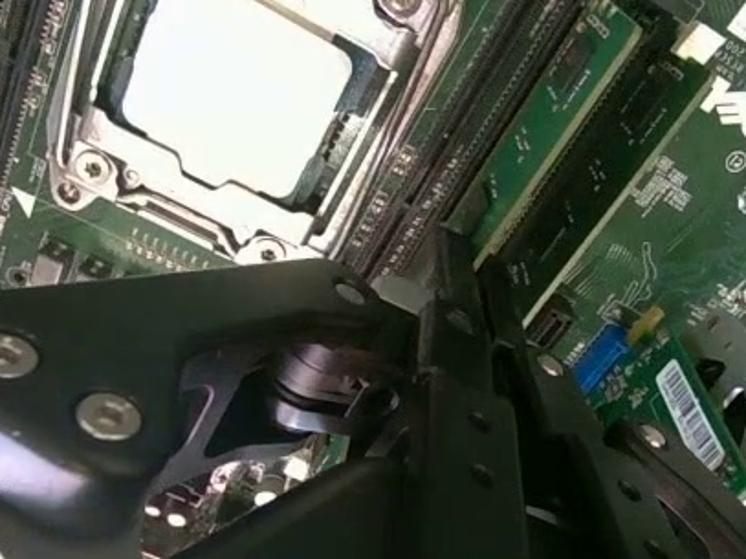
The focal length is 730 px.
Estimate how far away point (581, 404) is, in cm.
12.4
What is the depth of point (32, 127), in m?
0.17
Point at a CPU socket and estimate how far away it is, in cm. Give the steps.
Location: (252, 72)
Opposite edges: (74, 26), (418, 109)
Apparent size = sqrt((418 - 74)**2 + (109 - 26)**2) = 354 px
True size ~ 7.8 cm
Distance from the camera = focal length * true size / apparent size = 730 * 7.8 / 354 = 16.1 cm
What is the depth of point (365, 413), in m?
0.12
